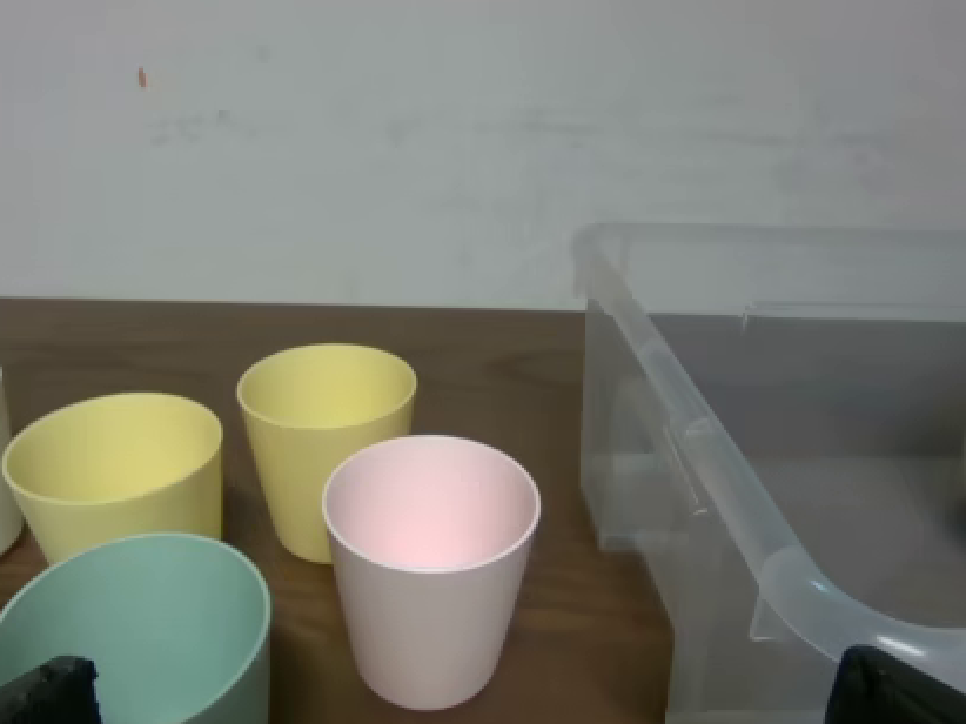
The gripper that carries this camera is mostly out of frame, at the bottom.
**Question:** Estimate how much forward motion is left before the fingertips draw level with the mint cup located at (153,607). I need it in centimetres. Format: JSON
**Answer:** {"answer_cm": 13}

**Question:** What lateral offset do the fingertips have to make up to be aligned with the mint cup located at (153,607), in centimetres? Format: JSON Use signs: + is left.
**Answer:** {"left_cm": 10}

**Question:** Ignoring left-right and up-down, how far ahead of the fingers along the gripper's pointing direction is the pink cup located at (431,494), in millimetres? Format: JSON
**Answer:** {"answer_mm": 189}

